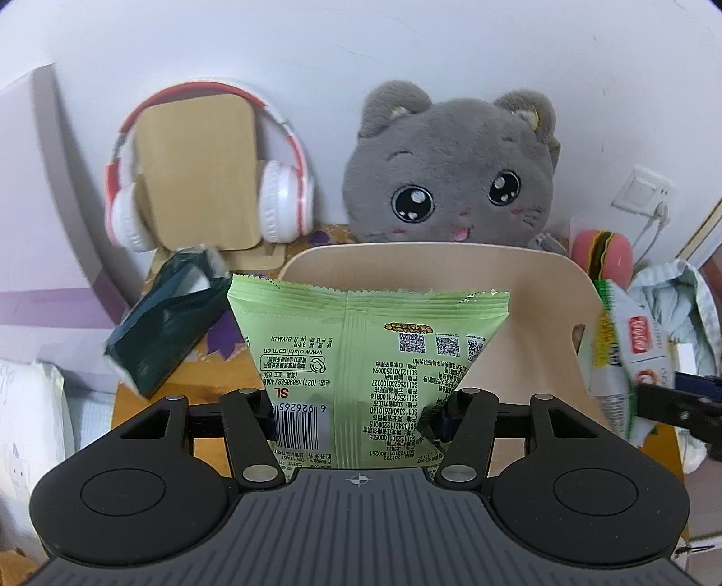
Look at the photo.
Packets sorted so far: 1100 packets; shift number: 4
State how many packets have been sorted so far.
1100 packets
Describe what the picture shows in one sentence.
A black gripper holds a light green packet over a beige bin, with headphones on a stand and a grey plush animal against the wall behind.
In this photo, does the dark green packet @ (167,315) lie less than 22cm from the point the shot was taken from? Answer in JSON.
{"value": false}
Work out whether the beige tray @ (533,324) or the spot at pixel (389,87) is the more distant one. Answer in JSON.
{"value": "beige tray @ (533,324)"}
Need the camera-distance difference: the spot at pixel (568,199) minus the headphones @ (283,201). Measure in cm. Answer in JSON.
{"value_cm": 10.9}
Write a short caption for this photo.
Gripper holding a green snack packet
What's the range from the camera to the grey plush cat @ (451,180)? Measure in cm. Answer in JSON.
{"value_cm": 30.9}
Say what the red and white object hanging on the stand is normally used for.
Listening to audio
